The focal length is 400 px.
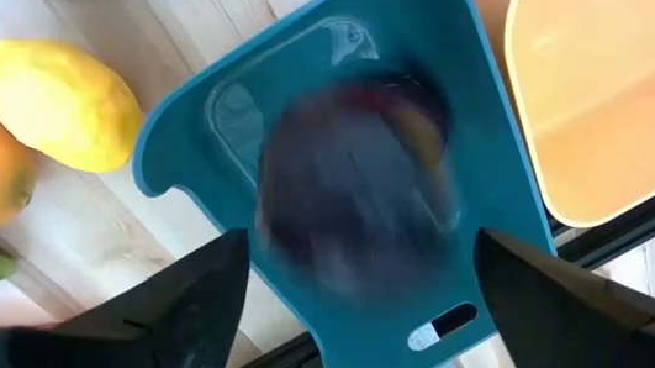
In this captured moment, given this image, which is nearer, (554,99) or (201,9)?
(201,9)

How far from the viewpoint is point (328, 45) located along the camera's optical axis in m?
0.214

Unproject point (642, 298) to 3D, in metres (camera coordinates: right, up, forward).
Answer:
(0.053, -0.019, 0.068)

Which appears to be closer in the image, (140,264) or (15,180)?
(15,180)

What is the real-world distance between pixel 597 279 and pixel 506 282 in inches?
0.77

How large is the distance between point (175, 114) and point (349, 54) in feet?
0.336

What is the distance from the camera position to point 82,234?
0.237 meters

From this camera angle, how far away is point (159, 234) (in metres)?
0.248

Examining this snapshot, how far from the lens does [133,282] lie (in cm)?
26.0

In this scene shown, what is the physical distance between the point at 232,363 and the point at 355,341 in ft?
0.381

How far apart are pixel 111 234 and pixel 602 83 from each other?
32.8 cm

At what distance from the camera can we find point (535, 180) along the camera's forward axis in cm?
18.9

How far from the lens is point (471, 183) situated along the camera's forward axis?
0.742 feet

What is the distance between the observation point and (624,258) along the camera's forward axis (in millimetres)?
350

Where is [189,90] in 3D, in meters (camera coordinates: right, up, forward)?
(-0.050, 0.034, 0.145)

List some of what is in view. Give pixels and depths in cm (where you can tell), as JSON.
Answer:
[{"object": "orange-yellow basket", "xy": [617, 90], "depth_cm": 26.7}, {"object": "purple round", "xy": [352, 183]}, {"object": "teal basket", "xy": [191, 140], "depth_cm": 20.3}]

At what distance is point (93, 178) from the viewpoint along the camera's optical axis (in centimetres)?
22.4

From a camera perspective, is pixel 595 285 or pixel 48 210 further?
pixel 48 210
